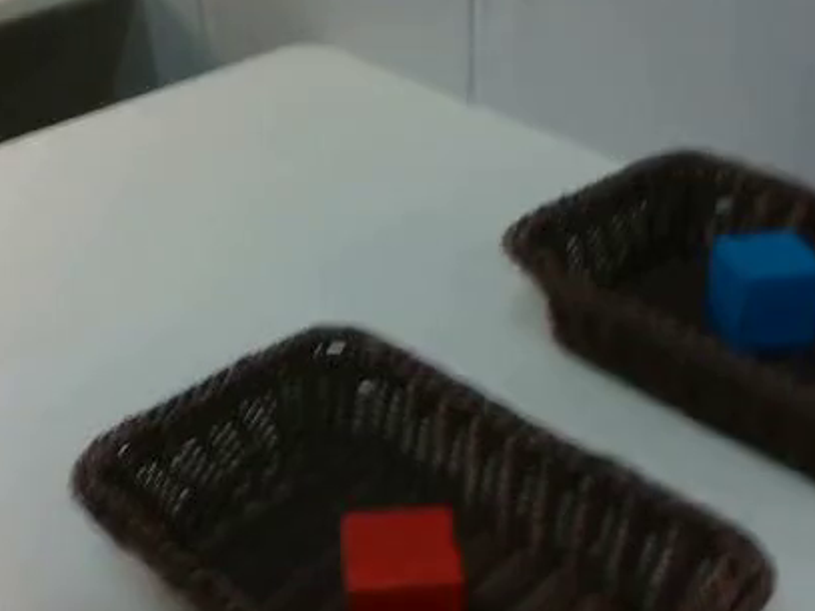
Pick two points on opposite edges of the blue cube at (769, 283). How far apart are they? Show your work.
Actual span: about 6.8 cm
Edges: (769, 233), (769, 351)
Apparent span = 351 - 233 = 118 px
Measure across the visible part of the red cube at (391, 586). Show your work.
Actual span: about 4.9 cm
Edges: (347, 590), (463, 580)
Apparent span = sqrt((463 - 347)^2 + (590 - 580)^2) = 116 px
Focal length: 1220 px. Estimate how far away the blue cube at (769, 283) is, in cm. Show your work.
Distance = focal length * actual span / apparent span = 1220 * 6.8 / 118 = 70.3 cm
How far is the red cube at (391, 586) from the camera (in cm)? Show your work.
Distance = focal length * actual span / apparent span = 1220 * 4.9 / 116 = 51.5 cm
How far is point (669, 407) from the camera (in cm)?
69.8
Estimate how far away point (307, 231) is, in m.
0.882
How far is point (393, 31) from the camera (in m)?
1.074
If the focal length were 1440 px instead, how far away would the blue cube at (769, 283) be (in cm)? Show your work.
Distance = focal length * actual span / apparent span = 1440 * 6.8 / 118 = 83.0 cm
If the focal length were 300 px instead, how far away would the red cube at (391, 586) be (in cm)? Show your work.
Distance = focal length * actual span / apparent span = 300 * 4.9 / 116 = 12.7 cm
